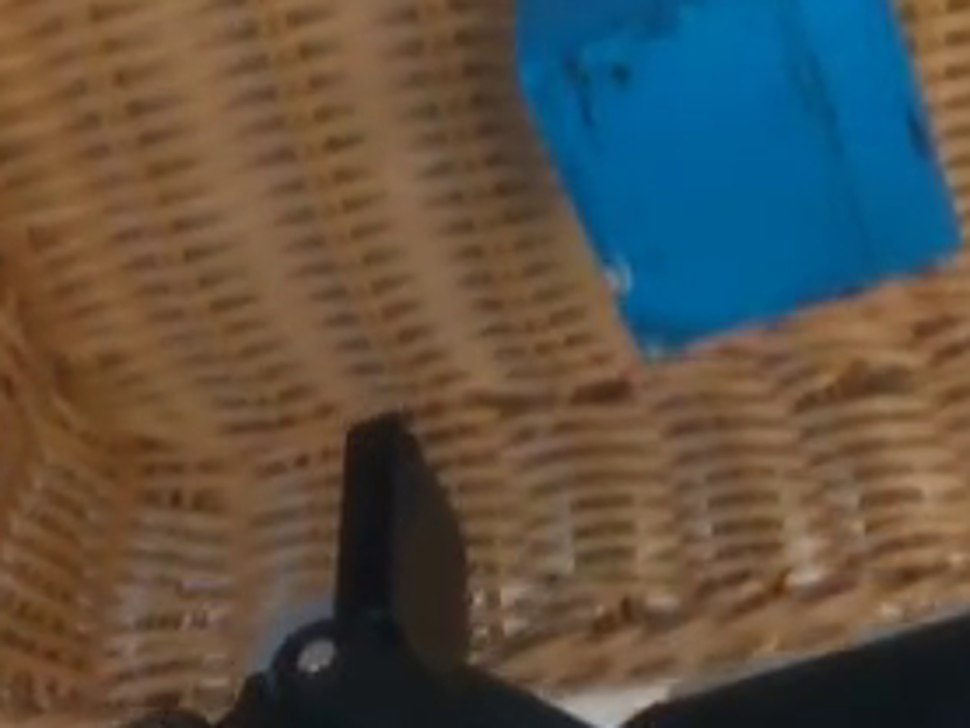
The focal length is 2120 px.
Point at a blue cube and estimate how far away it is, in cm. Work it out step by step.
Position in the image: (719, 89)
Endpoints: (547, 147), (899, 29)
Span in pixels = √((899 − 547)² + (147 − 29)²) = 371 px
True span ≈ 4.8 cm
Depth = focal length × true span ÷ span in pixels = 2120 × 4.8 ÷ 371 = 27.4 cm
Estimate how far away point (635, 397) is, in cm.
37.5
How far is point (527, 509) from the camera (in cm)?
37.0
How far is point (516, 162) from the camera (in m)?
0.353
